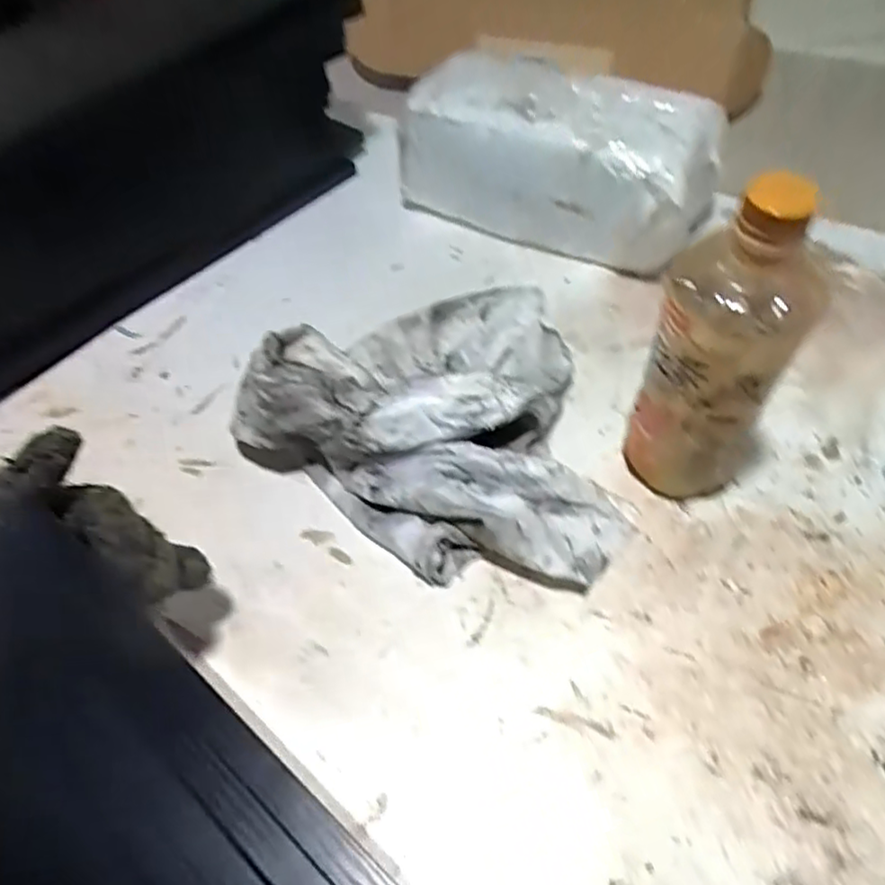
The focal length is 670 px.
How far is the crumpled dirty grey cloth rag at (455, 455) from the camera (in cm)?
41.5
